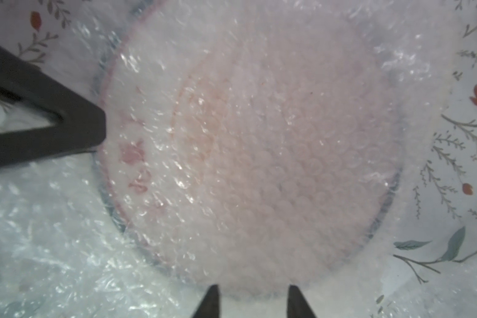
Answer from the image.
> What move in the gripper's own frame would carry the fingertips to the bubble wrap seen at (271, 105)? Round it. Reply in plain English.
1 cm right, 7 cm up and 8 cm forward, relative to the hand.
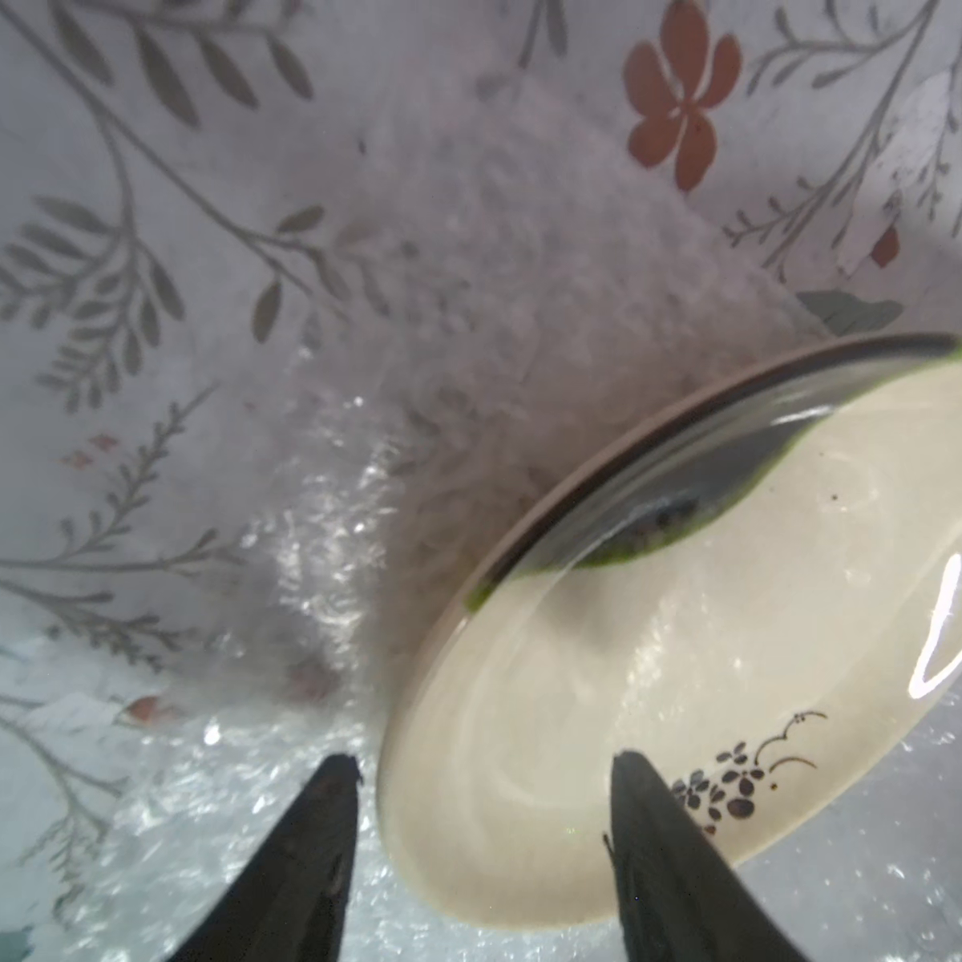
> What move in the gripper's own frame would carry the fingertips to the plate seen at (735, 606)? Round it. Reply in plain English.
5 cm right, 2 cm up and 2 cm forward, relative to the hand.
